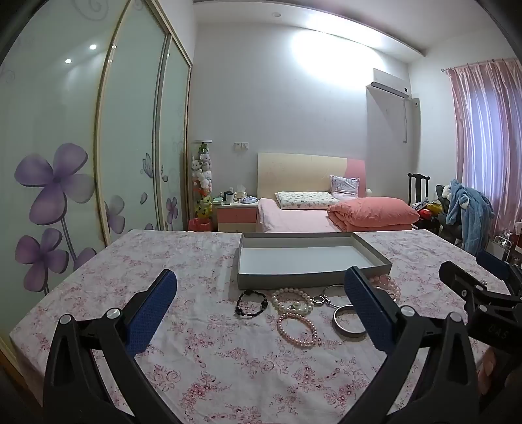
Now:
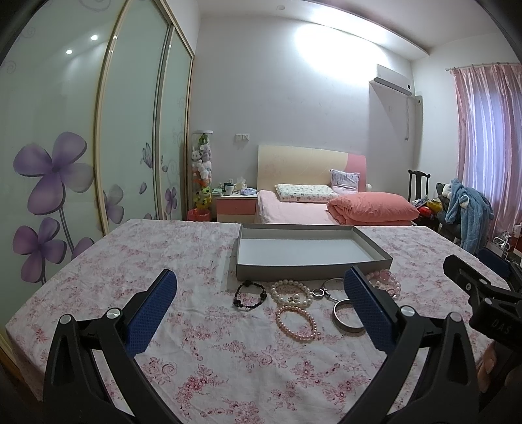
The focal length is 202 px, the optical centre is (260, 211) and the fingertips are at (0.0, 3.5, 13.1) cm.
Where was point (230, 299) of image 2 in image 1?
[231, 307]
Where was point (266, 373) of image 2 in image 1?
[268, 379]
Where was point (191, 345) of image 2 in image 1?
[194, 353]
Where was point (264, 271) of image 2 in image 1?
[265, 279]
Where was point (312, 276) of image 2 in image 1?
[313, 283]
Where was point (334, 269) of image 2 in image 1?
[334, 276]
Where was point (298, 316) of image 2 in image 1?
[299, 323]
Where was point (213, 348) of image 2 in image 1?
[216, 355]
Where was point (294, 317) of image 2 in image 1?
[295, 324]
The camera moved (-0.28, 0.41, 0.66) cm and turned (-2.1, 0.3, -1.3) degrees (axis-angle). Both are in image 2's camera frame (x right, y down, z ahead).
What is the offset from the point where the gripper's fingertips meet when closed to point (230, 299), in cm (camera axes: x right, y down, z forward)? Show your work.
Match in image 1: (231, 307)
Lens distortion: small
Corrected for the turn = (231, 307) rotated by (2.1, -0.3, 1.3) degrees = (228, 297)
Disparity in x = 228 - 230 = -2 px, too small to triangulate
Depth by eye: about 29.8 cm
Right of the camera: about -4.8 cm
Down from the camera: about 13.9 cm
Offset = (right, down, depth) - fingertips = (-4.8, 13.9, 29.8) - (0.0, 3.5, 13.1) = (-4.8, 10.4, 16.7) cm
If I closed now, would that point be between the fingertips? no
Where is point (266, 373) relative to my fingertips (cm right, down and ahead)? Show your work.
Match in image 1: (268, 379)
Lens distortion: too large to triangulate
Depth by eye: about 17.2 cm
Right of the camera: about 0.7 cm
Down from the camera: about 18.1 cm
Offset = (right, down, depth) - fingertips = (0.7, 18.1, 17.2) - (0.0, 3.5, 13.1) = (0.7, 14.6, 4.1) cm
If I closed now, would that point be between the fingertips? no
